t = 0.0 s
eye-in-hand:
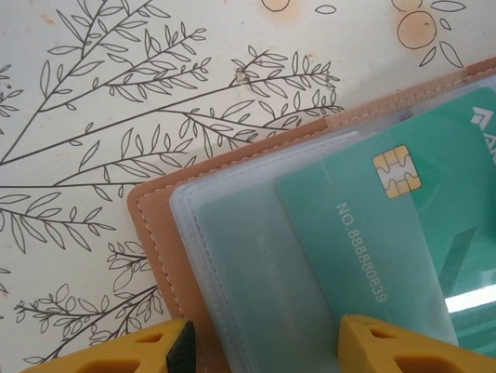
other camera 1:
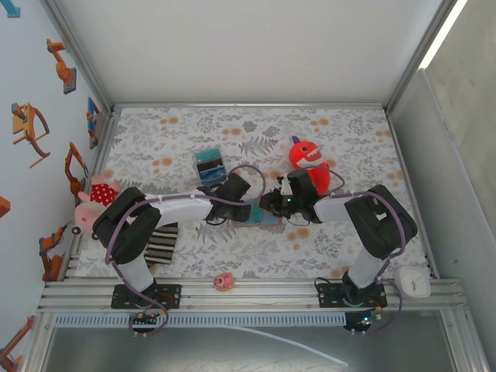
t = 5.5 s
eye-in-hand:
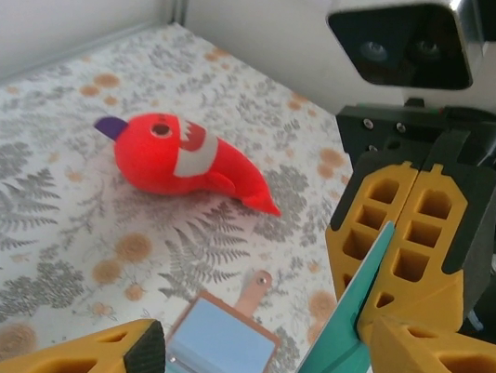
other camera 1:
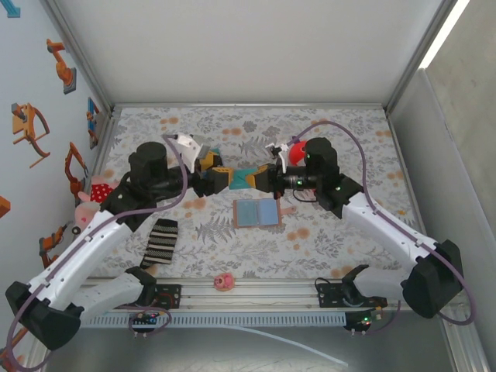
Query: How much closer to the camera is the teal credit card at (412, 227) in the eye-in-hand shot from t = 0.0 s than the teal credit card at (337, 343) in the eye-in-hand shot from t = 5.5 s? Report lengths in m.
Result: 0.029 m
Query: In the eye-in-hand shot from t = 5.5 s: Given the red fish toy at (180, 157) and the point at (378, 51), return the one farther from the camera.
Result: the red fish toy at (180, 157)
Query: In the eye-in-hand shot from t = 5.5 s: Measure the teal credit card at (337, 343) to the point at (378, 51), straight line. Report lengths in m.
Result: ~0.103 m
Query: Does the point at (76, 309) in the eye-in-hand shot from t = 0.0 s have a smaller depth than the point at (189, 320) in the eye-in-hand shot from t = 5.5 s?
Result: yep
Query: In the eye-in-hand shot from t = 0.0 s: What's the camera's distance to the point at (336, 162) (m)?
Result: ~0.090 m
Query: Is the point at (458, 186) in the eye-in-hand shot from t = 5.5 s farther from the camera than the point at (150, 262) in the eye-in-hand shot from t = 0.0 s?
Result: yep
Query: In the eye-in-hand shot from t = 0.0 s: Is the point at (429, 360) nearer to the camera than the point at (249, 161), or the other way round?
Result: the point at (429, 360)
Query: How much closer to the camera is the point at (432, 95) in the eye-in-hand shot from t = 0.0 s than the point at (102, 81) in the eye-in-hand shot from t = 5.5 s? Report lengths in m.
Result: 0.511 m
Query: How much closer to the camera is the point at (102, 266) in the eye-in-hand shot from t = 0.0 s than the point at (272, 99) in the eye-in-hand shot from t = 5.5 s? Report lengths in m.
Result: 0.613 m
